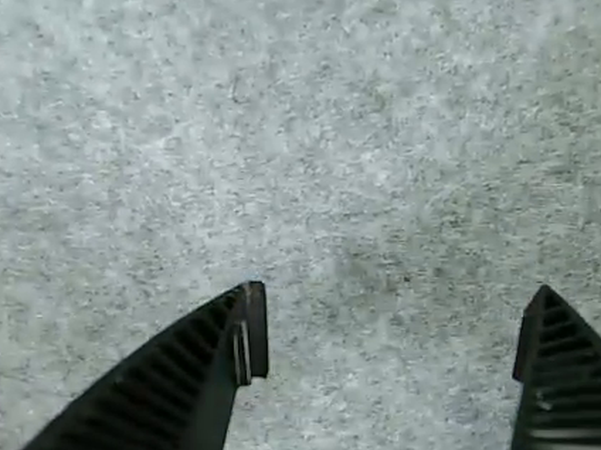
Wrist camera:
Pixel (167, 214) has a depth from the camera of 17 centimeters.
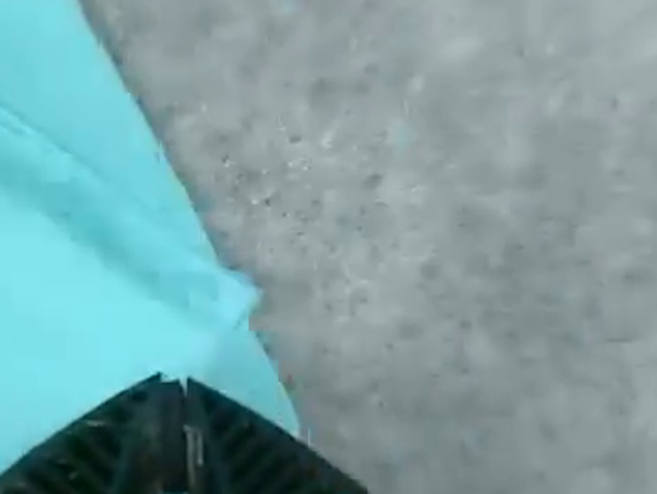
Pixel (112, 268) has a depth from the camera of 17 centimeters.
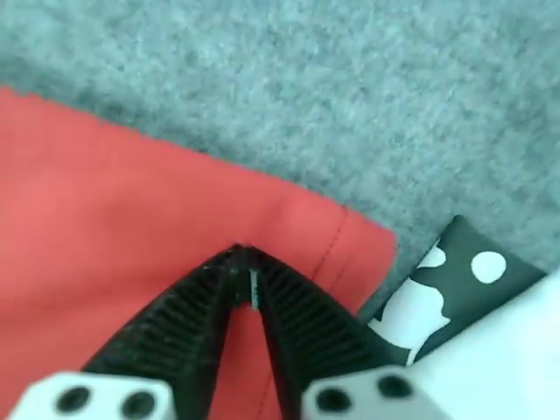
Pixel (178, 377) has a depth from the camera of 8 centimeters.
